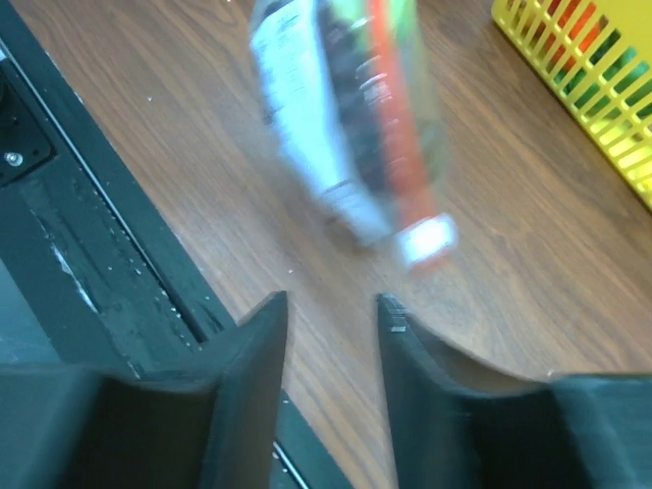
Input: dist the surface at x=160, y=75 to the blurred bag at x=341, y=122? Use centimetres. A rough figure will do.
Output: approximately 32 cm
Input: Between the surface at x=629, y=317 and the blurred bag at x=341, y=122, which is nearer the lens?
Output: the blurred bag at x=341, y=122
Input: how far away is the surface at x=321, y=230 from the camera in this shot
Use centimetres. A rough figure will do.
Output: approximately 39 cm
